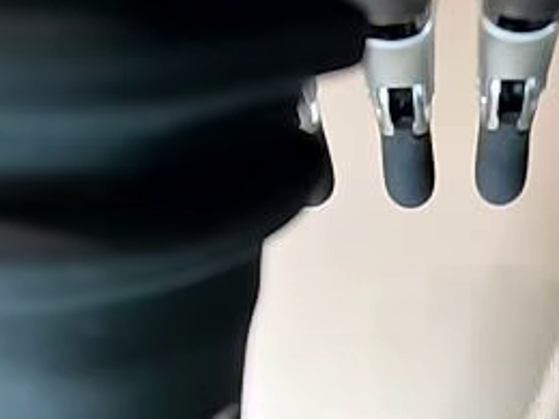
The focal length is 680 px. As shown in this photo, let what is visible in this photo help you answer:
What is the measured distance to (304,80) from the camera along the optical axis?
0.07m

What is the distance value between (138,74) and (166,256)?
1.3 cm

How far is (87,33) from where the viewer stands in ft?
0.16

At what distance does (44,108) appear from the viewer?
5.0 cm

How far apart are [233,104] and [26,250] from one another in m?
0.02

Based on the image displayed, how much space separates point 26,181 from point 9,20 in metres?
0.01

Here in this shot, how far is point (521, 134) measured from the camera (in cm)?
16.9

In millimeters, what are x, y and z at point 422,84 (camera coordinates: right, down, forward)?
(30, -26, 146)

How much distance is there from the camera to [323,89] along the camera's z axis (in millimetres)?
320

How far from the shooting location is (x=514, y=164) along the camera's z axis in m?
0.18

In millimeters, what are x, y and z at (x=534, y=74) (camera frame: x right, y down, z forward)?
(53, -28, 142)

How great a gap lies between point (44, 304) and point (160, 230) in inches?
0.41

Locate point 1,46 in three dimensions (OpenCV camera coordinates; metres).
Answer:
(-0.017, -0.010, 0.049)

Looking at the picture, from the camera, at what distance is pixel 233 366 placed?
66 millimetres

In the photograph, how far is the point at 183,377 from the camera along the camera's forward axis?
61 millimetres

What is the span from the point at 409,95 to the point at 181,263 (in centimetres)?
10.6

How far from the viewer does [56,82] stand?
0.05 metres
